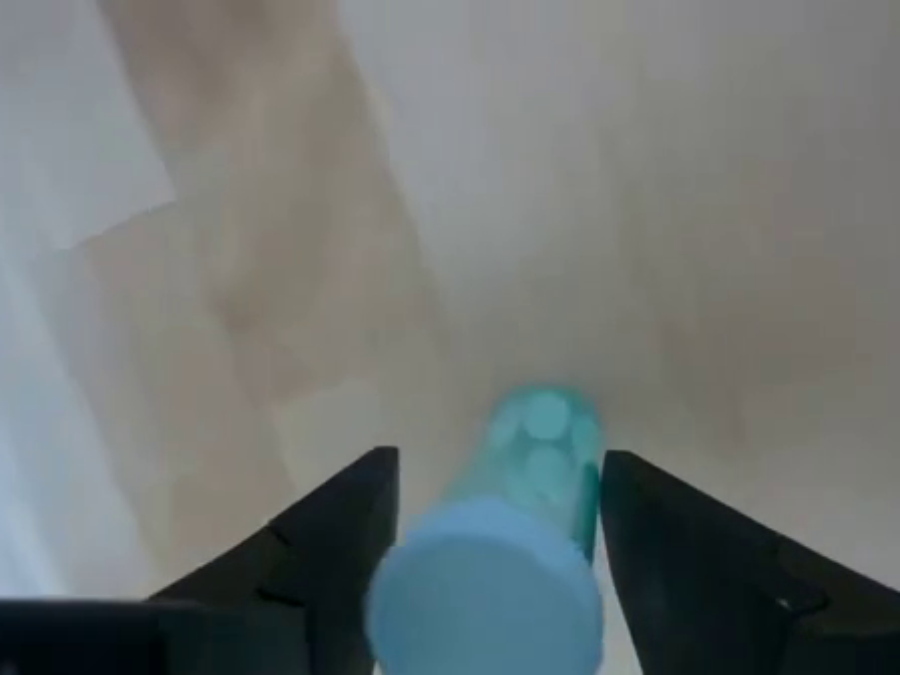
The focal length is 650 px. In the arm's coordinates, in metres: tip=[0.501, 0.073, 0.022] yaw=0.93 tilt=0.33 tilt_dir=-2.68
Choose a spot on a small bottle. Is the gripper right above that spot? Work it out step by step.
Small bottle: pixel (487, 601)
Going straight down, the gripper lands at: (503, 481)
Error right in the image ≈ 0.006 m (measured in the arm's xy plane; from this camera angle, the point appears left of the landing spot)
Error up in the image ≈ 0.001 m
Image right, in the arm's axes = (cos(yaw), sin(yaw)) = (cos(0.93), sin(0.93)) = (0.598, 0.802)
Image up, in the arm's axes = (-sin(yaw), cos(yaw)) = (-0.802, 0.598)
Move = error right × image right + error up × image up = 0.006 × (0.598, 0.802) + 0.001 × (-0.802, 0.598) = (0.003, 0.005) m
Goal = tip + move = (0.501, 0.073) + (0.003, 0.005) = (0.504, 0.078) m
Length of the move = √(0.003² + 0.005²) = 0.006 m
Lined up (within 0.02 m)? 0.006 < 0.02, so yes
